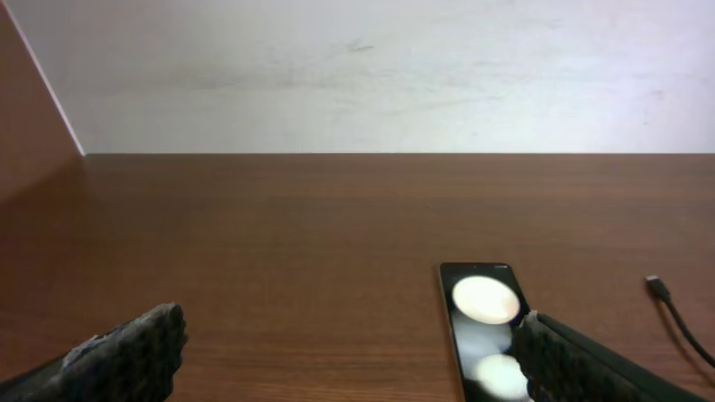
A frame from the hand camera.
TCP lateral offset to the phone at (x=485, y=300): 11.4 cm to the right
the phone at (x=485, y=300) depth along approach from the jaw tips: 18.1 cm
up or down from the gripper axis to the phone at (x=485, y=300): down
